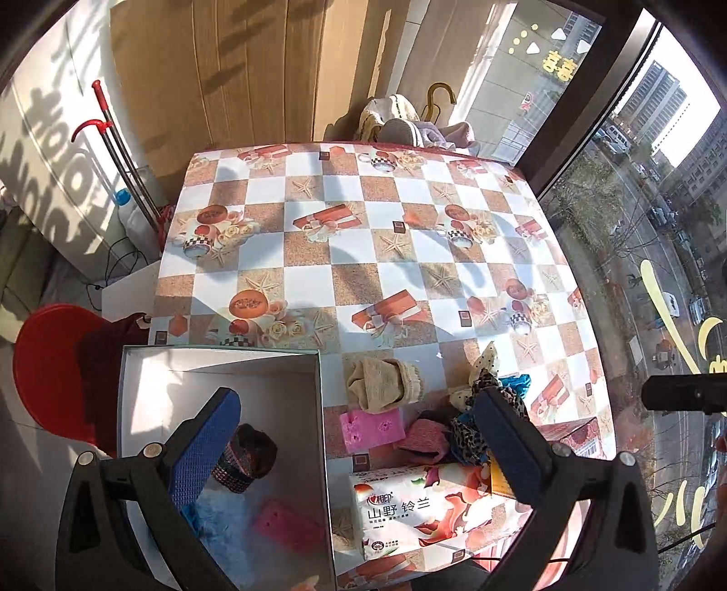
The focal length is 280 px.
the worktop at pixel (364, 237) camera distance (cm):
41.8
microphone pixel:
Not in frame.
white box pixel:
(218, 364)
